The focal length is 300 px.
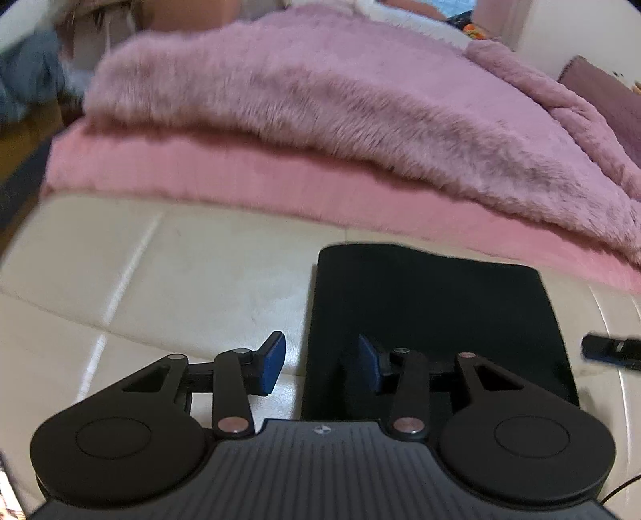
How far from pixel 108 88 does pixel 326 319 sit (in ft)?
1.266

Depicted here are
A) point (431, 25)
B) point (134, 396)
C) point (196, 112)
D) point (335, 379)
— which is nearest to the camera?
point (134, 396)

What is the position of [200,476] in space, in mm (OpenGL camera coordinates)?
(-22, -39, -42)

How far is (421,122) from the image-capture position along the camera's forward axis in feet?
0.953

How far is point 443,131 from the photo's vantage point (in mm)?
296

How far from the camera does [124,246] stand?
0.806ft

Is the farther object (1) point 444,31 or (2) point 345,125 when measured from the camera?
(1) point 444,31

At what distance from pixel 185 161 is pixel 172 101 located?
7.3 cm

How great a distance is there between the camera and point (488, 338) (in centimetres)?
20.2

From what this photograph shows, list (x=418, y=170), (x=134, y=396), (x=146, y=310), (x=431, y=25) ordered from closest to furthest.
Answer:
(x=134, y=396) < (x=146, y=310) < (x=418, y=170) < (x=431, y=25)

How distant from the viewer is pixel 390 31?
1102 millimetres

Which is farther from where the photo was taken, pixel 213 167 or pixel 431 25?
pixel 431 25

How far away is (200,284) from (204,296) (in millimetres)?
13

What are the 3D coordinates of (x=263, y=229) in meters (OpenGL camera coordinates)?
(-0.056, 0.036, -0.286)

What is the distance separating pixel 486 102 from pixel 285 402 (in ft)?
2.222

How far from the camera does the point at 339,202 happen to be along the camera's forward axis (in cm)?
31.4

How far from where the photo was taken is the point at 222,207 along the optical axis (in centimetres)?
29.7

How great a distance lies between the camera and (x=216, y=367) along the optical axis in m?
0.088

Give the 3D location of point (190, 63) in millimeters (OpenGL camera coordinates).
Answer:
(-142, 222, -249)

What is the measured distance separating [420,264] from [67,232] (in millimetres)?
366

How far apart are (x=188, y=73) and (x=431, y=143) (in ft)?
0.927

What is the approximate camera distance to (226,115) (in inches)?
10.90

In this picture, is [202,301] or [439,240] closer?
[202,301]
